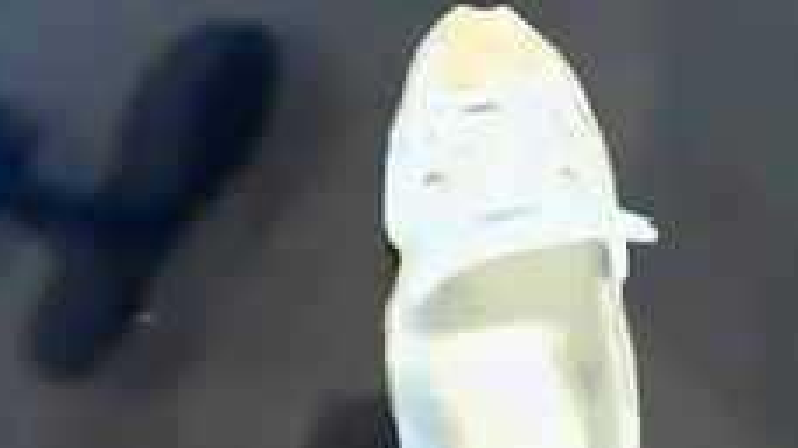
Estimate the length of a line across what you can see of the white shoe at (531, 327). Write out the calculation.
True size: about 8.4 cm
Opposite edges: (386, 327), (628, 327)
Apparent size = 628 - 386 = 242 px
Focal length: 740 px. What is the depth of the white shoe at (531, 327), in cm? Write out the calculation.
Depth = focal length * true size / apparent size = 740 * 8.4 / 242 = 25.7 cm
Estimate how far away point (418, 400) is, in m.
0.257
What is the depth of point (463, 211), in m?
0.238
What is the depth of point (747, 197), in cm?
36.9
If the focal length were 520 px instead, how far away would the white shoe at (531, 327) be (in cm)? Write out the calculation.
Depth = focal length * true size / apparent size = 520 * 8.4 / 242 = 18.0 cm
